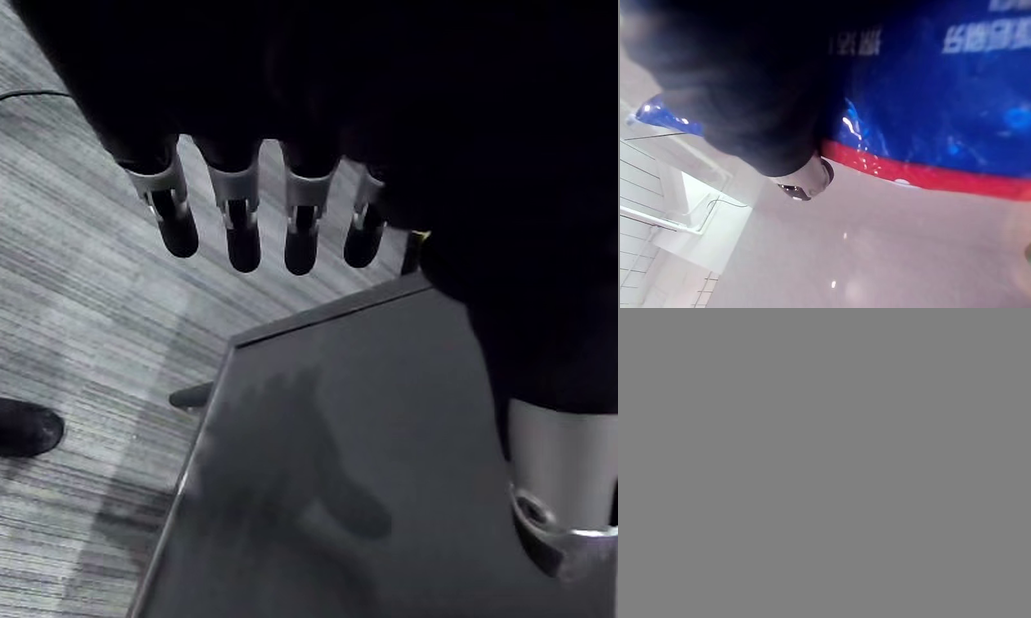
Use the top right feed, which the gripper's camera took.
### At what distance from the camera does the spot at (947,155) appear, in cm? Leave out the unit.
6.3

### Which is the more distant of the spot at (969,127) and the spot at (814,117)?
spot at (814,117)

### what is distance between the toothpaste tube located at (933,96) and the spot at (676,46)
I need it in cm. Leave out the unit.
6.3

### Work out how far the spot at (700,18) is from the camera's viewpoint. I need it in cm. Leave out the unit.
3.7

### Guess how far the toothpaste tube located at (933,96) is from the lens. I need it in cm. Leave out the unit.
5.7

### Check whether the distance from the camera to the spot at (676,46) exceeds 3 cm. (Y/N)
Y.

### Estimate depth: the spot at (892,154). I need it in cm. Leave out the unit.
7.3

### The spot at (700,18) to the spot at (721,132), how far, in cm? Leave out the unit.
3.4

